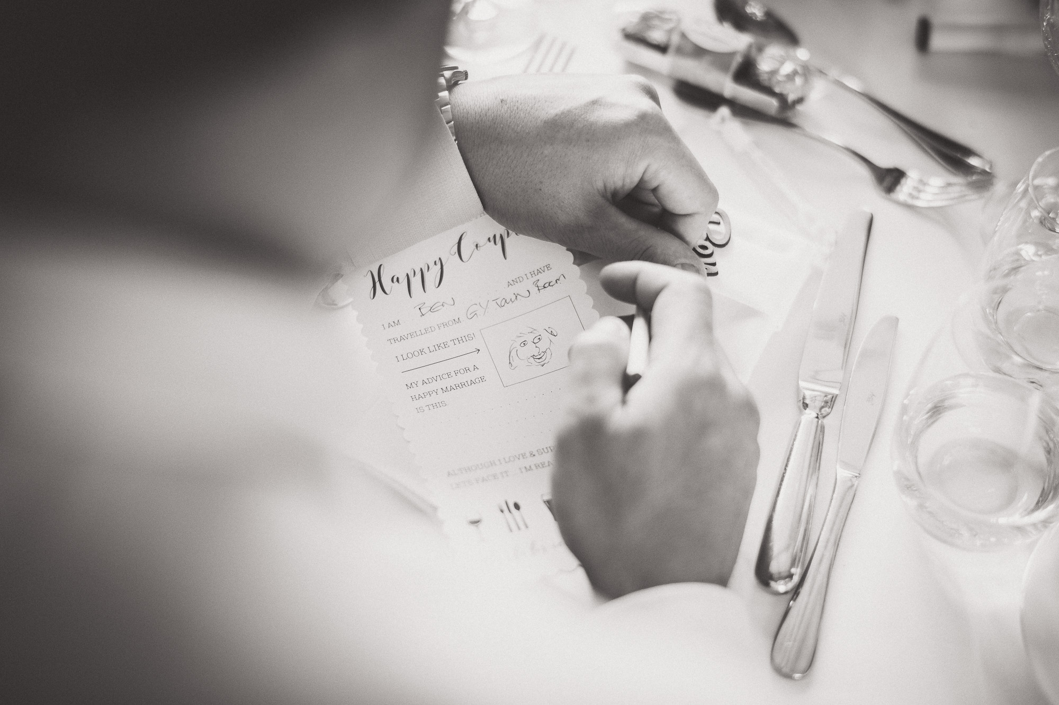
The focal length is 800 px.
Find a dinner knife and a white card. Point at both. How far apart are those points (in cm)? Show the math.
Dinner knife: pixel (815, 408), depth ~ 42.9 cm
White card: pixel (481, 378), depth ~ 44.6 cm
Gap in the image plane ~ 18.1 cm
Depth gap = 44.6 - 42.9 = 1.7 cm
Distance = sqrt(gap in the image plane**2 + depth gap**2) = sqrt(18.1**2 + 1.7**2) = 18.2 cm
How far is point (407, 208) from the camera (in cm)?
46.7
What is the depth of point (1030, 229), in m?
0.433
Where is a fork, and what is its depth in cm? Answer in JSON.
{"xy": [881, 177], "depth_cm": 49.6}
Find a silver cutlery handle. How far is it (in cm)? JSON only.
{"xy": [812, 589], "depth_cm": 38.7}
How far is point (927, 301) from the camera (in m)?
0.462
